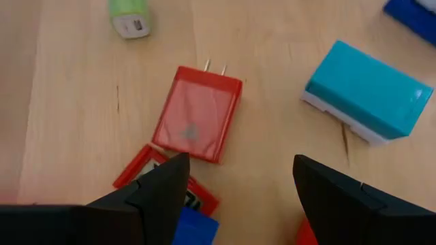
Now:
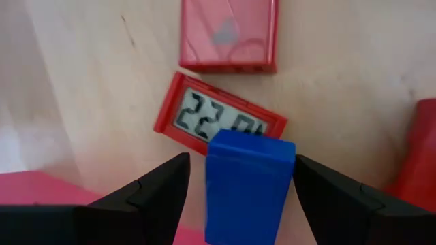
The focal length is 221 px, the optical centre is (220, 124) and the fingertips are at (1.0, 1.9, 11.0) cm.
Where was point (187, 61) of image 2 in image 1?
[158, 140]
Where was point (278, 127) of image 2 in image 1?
[210, 206]
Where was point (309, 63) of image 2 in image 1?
[243, 164]
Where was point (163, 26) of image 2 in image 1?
[148, 106]
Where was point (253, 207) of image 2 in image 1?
out of view
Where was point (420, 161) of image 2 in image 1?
out of view
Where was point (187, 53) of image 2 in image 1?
[159, 134]
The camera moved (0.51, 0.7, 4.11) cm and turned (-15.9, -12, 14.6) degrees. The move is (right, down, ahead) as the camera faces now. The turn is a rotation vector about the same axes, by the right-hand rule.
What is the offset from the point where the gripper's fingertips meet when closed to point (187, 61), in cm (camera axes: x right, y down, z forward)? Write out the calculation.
In image 1: (158, 140)
Lens distortion: small
With the camera's turn undone = (158, 140) rotated by (15.9, 12, -14.6) degrees = (203, 88)
Shift in y = 88 − 61 = 27 px
Pixels from centre = 88 − 124 = -36 px
Depth = (focal length × move down − pixels from centre × move ahead) ÷ shift = (221 × 0.7 − (-36) × 4.11) ÷ 27 = (154.7 − (-147.96)) ÷ 27 = 302.66 ÷ 27 = 11.2 cm
Right of the camera = (x − centre x) × depth ÷ focal length = (187 − 220) × 11.2 ÷ 221 = -1.7 cm
Down from the camera = (y − centre y) × depth ÷ focal length = (61 − 124) × 11.2 ÷ 221 = -3.2 cm
Offset = (right, down, depth) − fingertips = (-1.7, -3.2, 11.2) − (1.0, 1.9, 11.0) = (-2.7, -5.1, 0.2) cm
If I closed now, would that point be between the fingertips? no
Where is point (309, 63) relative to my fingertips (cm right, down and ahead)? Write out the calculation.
In image 1: (243, 164)
Lens distortion: small
With the camera's turn undone = (243, 164) rotated by (15.9, 12, -14.6) degrees = (293, 90)
Shift in y = 90 − 63 = 27 px
Pixels from centre = 90 − 124 = -34 px
Depth = (focal length × move down − pixels from centre × move ahead) ÷ shift = (221 × 0.7 − (-34) × 4.11) ÷ 27 = (154.7 − (-139.74)) ÷ 27 = 294.44 ÷ 27 = 10.9 cm
Right of the camera = (x − centre x) × depth ÷ focal length = (309 − 220) × 10.9 ÷ 221 = 4.4 cm
Down from the camera = (y − centre y) × depth ÷ focal length = (63 − 124) × 10.9 ÷ 221 = -3.0 cm
Offset = (right, down, depth) − fingertips = (4.4, -3.0, 10.9) − (1.0, 1.9, 11.0) = (3.4, -4.9, -0.1) cm
If I closed now, would that point be between the fingertips? no
